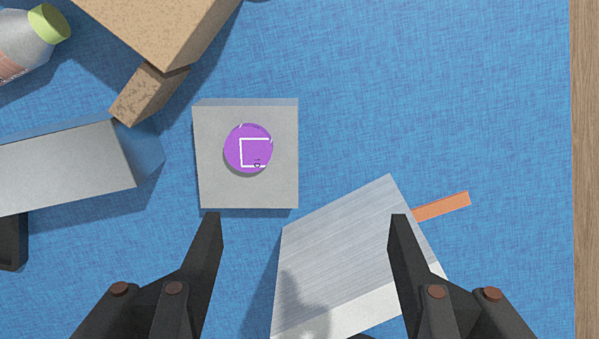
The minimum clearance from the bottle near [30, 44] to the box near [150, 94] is 0.07 m.
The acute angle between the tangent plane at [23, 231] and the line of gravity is 0 degrees.
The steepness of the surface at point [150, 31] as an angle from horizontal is 0 degrees.
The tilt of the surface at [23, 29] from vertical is 60 degrees.
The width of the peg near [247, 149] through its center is 0.04 m.
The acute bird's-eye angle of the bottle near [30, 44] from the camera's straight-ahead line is 63 degrees.
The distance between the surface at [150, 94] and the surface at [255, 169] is 0.10 m.
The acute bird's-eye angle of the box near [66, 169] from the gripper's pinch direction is 14 degrees.
